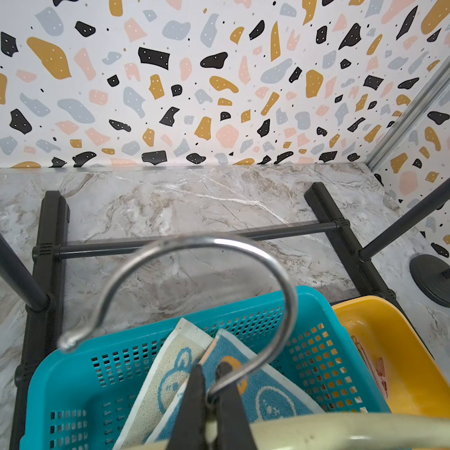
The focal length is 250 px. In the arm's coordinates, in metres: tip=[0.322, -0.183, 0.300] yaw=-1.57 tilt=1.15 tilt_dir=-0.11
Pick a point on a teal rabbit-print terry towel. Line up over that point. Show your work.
Teal rabbit-print terry towel: pixel (185, 345)
Spot straight below the gripper: (159, 420)
Gap right in the image ≈ 0.020 m
Gap up in the image ≈ 0.062 m
Image right, in the arm's axes = (cos(yaw), sin(yaw)) = (cos(-1.57), sin(-1.57)) = (0.001, -1.000)
Image up, in the arm's axes = (-sin(yaw), cos(yaw)) = (1.000, 0.001)
Move = gap right * image right + gap up * image up = 0.020 * (0.001, -1.000) + 0.062 * (1.000, 0.001) = (0.062, -0.020) m
Target = tip + move = (0.322, -0.183) + (0.062, -0.020) = (0.384, -0.203) m
Length of the move = sqrt(0.062^2 + (-0.020)^2) = 0.065 m
Lined up to begin with (within 0.02 m)? 0.065 >= 0.02, so no
